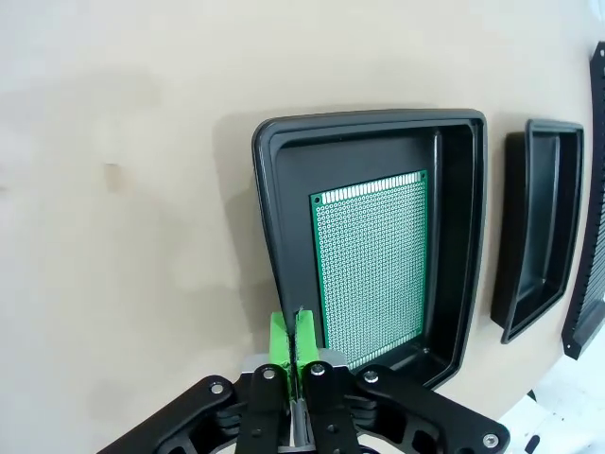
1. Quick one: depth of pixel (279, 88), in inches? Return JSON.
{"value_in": 5.8}
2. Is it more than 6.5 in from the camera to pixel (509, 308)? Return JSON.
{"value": true}
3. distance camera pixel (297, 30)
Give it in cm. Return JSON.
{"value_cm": 14.2}
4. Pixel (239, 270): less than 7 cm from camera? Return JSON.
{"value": false}
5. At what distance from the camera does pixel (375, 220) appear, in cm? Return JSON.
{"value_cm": 18.4}
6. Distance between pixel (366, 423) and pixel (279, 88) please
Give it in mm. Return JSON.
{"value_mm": 140}
